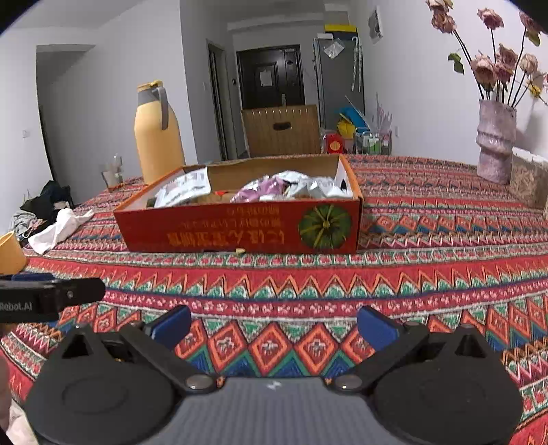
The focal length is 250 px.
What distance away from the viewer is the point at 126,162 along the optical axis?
9.312ft

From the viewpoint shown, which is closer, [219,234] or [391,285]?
[391,285]

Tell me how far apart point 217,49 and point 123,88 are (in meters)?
1.699

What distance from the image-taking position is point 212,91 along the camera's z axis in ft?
9.961

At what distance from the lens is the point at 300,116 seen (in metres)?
1.199

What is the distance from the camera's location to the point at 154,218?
0.301 m

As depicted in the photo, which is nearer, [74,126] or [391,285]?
[391,285]

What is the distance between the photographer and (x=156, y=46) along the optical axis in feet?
6.617

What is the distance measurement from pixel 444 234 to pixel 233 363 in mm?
321

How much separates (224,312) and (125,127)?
11.124 ft

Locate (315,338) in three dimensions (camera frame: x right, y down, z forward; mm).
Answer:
(32, 73, 196)

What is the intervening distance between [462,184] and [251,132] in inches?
39.70

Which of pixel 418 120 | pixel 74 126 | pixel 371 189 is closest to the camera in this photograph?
pixel 371 189

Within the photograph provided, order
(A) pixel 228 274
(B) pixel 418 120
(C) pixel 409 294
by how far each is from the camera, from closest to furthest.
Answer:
(C) pixel 409 294, (A) pixel 228 274, (B) pixel 418 120

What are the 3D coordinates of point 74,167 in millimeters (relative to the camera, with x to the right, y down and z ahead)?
(-3087, -1224, 2875)

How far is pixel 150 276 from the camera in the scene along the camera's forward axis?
0.290 m

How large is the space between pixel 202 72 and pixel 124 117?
1174 millimetres

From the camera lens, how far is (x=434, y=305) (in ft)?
0.667

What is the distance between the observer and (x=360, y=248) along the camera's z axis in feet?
0.988

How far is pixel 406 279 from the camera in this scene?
0.794 feet

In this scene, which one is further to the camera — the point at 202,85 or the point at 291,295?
the point at 202,85

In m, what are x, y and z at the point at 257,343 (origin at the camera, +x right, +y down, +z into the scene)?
(-0.015, 0.078, 0.197)

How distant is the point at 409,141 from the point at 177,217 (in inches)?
67.73
